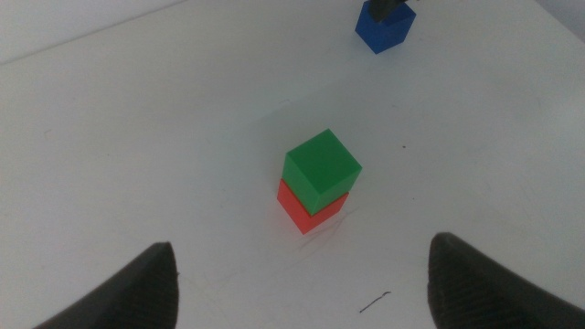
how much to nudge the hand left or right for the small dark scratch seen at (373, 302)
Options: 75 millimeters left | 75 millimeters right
75 millimeters right
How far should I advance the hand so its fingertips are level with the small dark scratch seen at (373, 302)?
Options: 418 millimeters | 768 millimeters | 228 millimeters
228 millimeters
